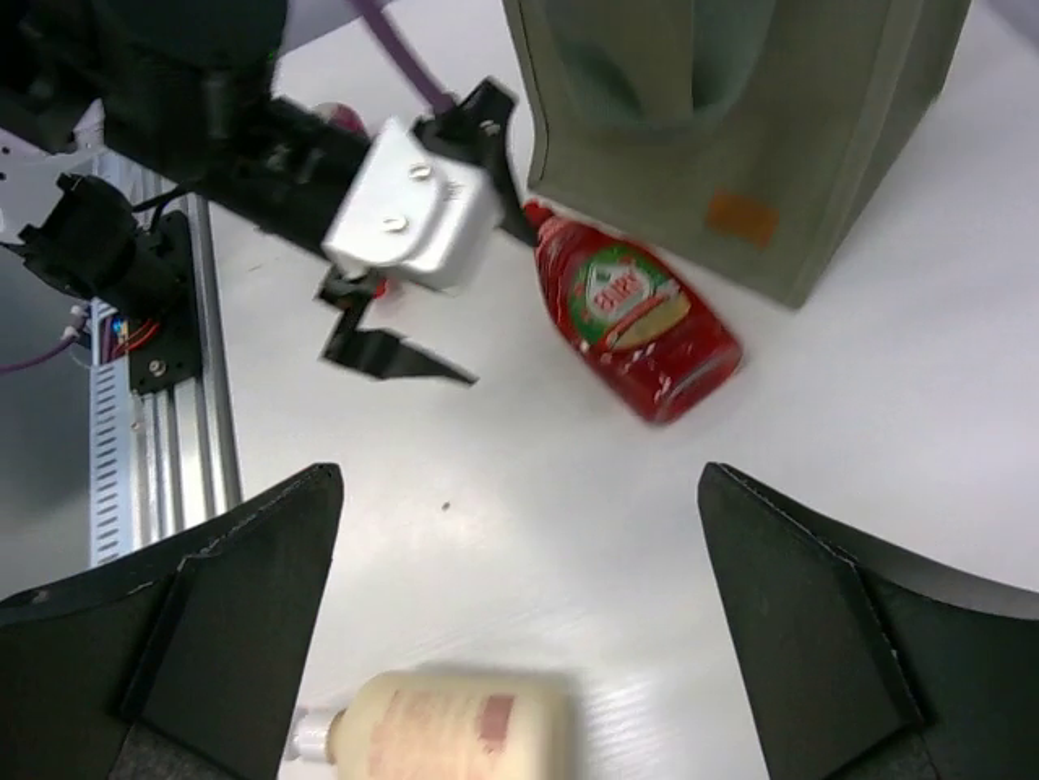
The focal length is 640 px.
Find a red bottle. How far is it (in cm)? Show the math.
Location: (633, 317)
Endpoints: (571, 347), (660, 258)
Size in pixels = sqrt((660 - 571)^2 + (347 - 258)^2) = 126 px
True size: about 8.8 cm
Distance from the camera = focal length * true size / size in pixels = 640 * 8.8 / 126 = 44.7 cm
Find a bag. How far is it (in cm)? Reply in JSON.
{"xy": [731, 98], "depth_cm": 35.0}
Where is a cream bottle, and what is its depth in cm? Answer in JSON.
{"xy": [440, 733], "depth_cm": 33.2}
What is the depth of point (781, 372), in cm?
43.4
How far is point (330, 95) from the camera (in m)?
0.671
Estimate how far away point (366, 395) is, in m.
0.513
